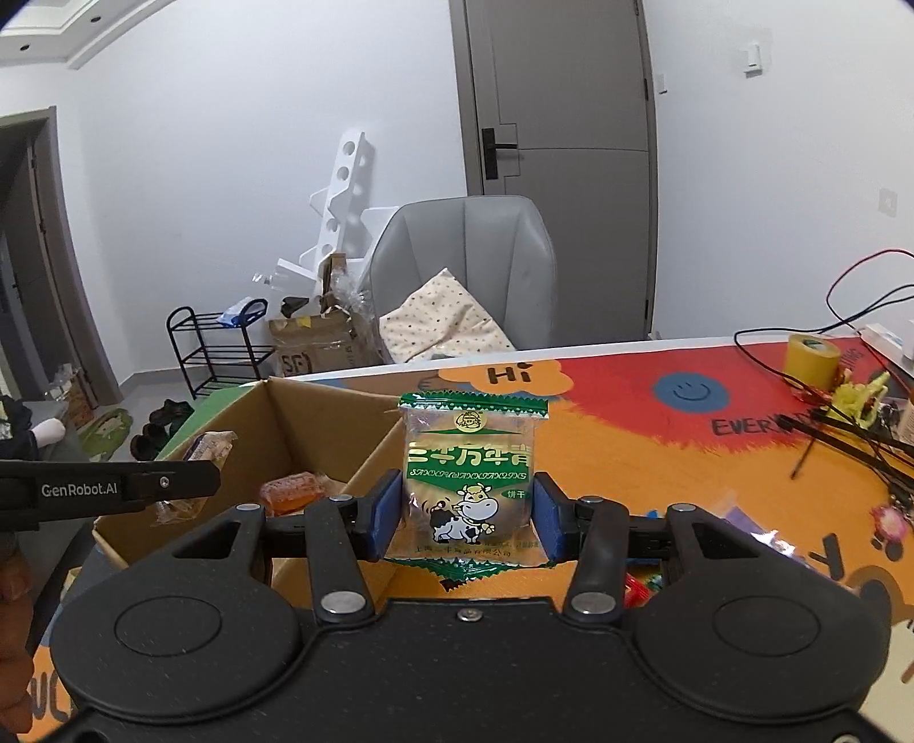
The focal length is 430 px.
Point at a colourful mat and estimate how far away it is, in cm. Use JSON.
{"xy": [628, 435], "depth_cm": 40.3}
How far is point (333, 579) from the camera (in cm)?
6.3
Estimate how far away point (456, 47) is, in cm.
147.8
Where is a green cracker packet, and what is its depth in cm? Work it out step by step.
Position in the image: (469, 486)
Edges: (402, 475), (532, 482)
Apparent size = sqrt((532 - 402)^2 + (482 - 475)^2) = 130 px
Physical size: about 4.3 cm
Depth = focal length * physical size / apparent size = 430 * 4.3 / 130 = 14.2 cm
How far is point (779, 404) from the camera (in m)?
0.41
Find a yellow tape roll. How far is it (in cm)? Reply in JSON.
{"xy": [810, 356], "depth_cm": 40.7}
